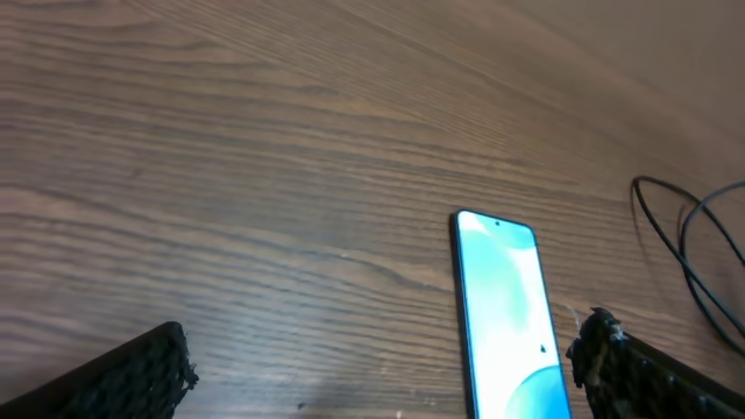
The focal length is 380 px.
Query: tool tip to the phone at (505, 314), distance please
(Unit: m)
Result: 0.178
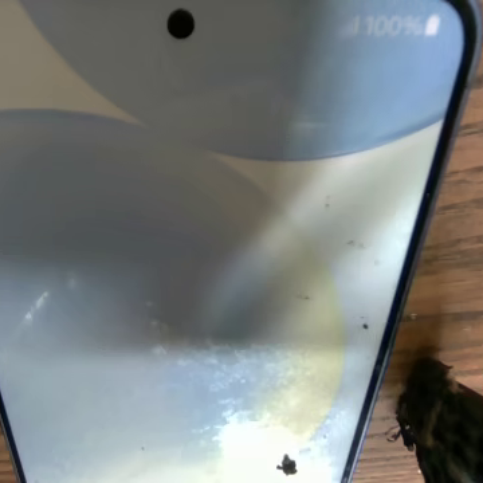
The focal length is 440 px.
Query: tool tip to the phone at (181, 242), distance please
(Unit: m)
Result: 0.038
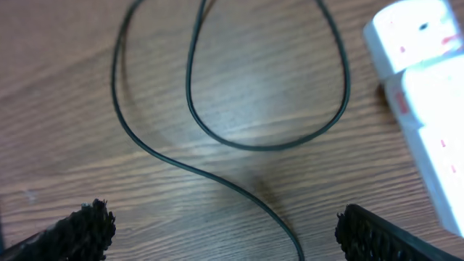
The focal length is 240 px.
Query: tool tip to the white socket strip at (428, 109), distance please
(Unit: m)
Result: 0.170
